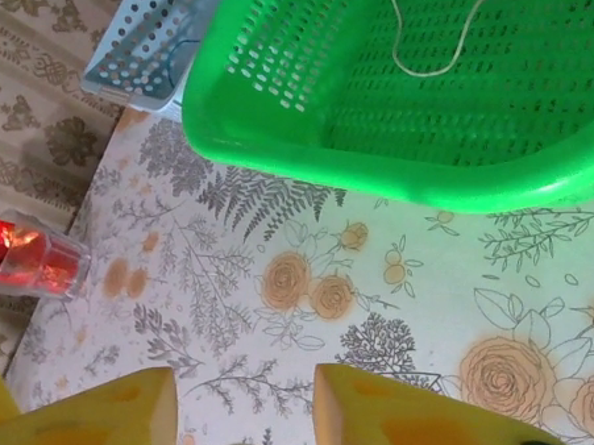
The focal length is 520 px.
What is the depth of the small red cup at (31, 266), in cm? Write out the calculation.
Real size ≈ 7.3 cm
Endpoints: (24, 295), (43, 224)
Size in pixels = √((43 − 24)² + (295 − 224)²) = 73 px
Distance from the camera = focal length × real size ÷ size in pixels = 520 × 7.3 ÷ 73 = 52.0 cm
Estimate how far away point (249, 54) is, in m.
0.349
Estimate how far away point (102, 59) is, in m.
0.540
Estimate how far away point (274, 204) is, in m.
0.380
